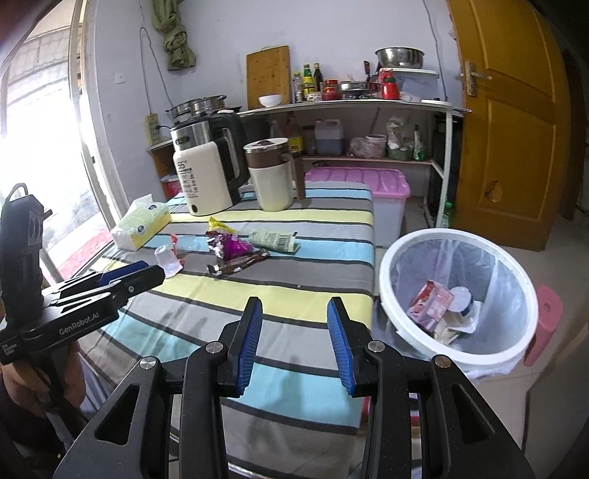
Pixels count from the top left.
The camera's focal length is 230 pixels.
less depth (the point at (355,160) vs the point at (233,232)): the point at (233,232)
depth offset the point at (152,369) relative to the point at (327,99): -98.7 cm
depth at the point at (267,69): 111.1 cm
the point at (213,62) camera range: 118.5 cm
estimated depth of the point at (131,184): 116.6 cm
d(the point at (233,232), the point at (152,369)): 35.3 cm
